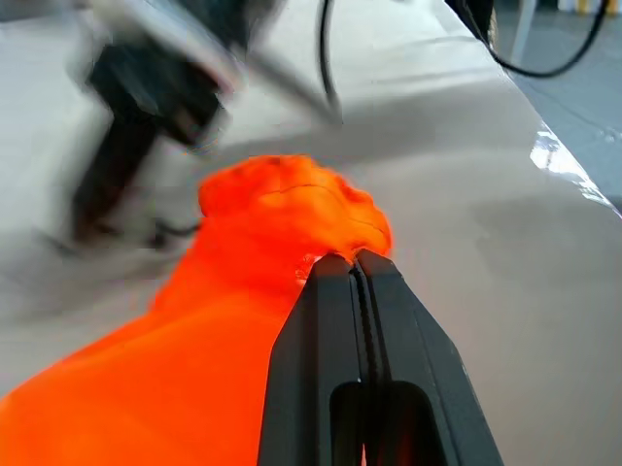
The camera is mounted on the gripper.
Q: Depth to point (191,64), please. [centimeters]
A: About 13.5 cm
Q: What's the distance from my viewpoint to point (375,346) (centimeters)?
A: About 6.4 cm
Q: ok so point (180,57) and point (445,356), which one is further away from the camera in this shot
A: Point (180,57)
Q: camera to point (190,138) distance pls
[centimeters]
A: About 14.9 cm
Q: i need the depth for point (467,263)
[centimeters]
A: About 16.8 cm
